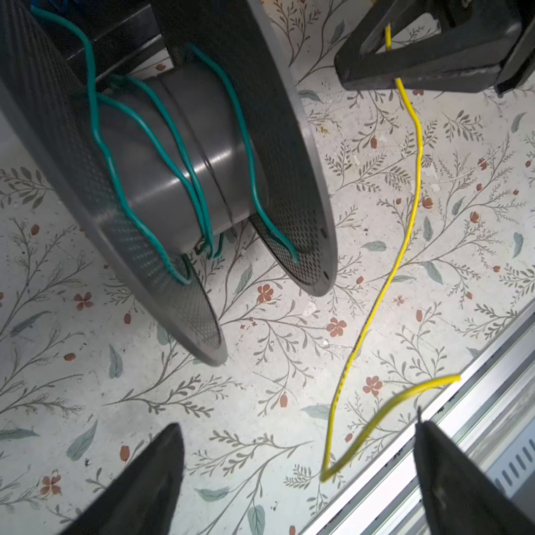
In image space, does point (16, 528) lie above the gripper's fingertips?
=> No.
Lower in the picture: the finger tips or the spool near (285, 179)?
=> The finger tips are lower in the picture.
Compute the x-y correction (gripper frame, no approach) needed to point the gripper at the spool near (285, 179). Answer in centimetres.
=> Shift 0.4 cm to the left and 6.3 cm up.
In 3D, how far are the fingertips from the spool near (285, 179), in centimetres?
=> Close to 8.9 cm.
